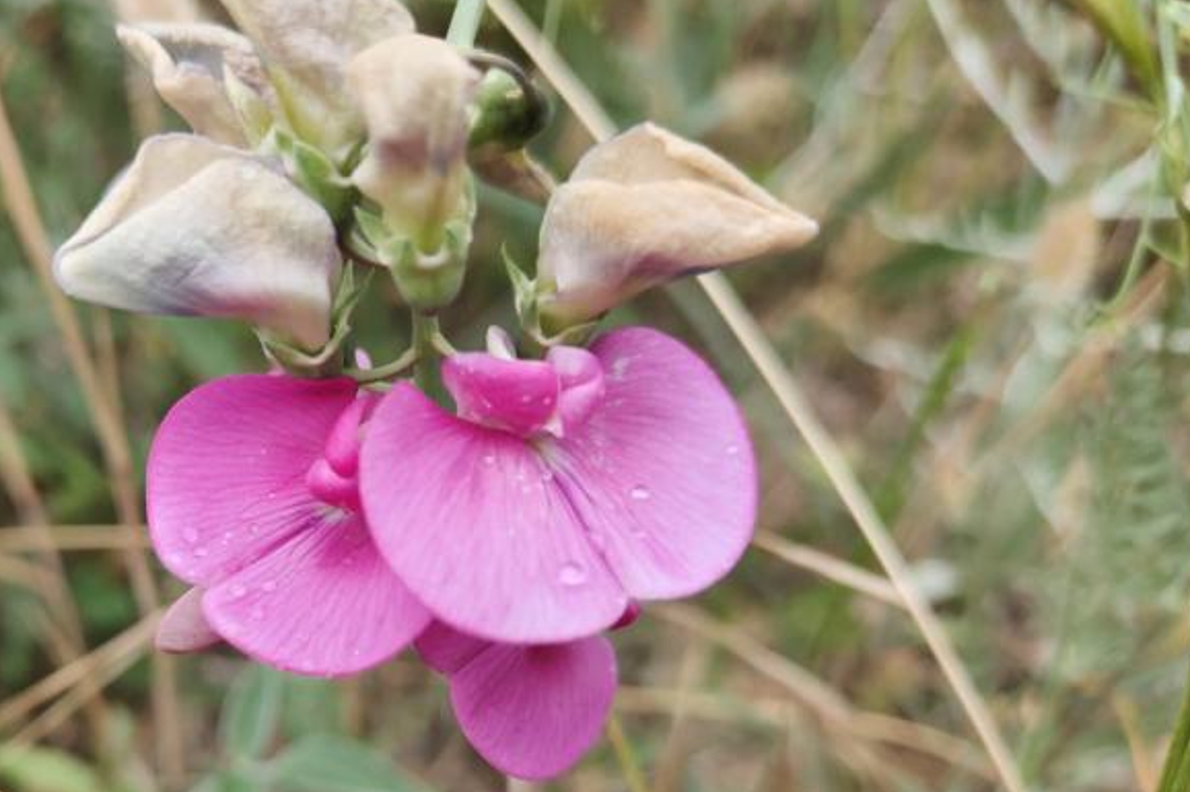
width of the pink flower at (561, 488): 1.0 inches.
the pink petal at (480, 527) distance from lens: 6.6 inches.
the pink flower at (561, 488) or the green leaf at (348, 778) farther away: The green leaf.
